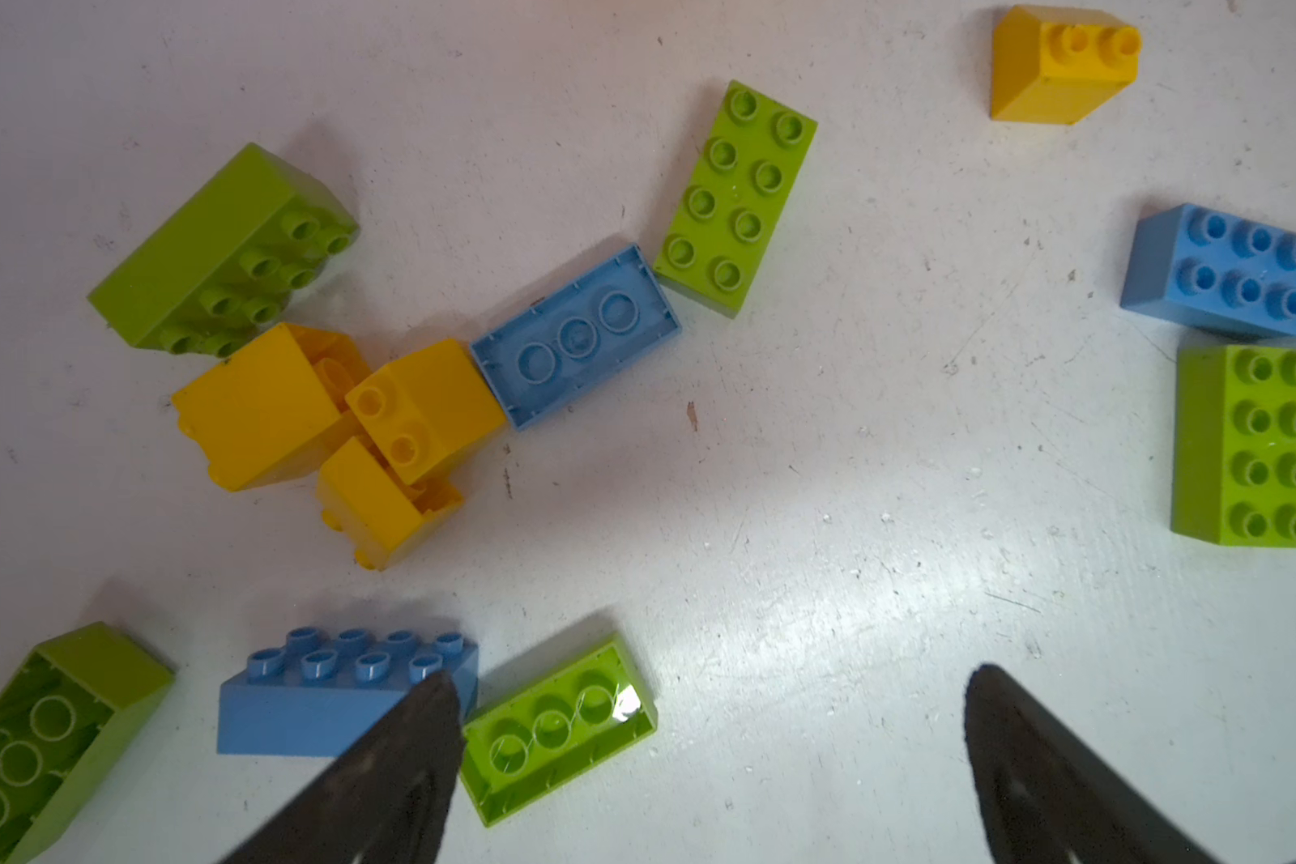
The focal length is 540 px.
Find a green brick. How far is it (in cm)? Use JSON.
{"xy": [757, 147], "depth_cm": 17.7}
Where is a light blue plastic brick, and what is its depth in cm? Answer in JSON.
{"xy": [606, 319], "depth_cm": 18.6}
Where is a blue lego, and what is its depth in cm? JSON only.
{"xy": [1243, 278], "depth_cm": 17.9}
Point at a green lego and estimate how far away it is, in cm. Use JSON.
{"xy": [206, 282], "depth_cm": 15.9}
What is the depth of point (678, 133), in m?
0.194
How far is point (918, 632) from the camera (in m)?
0.198
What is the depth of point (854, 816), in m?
0.197
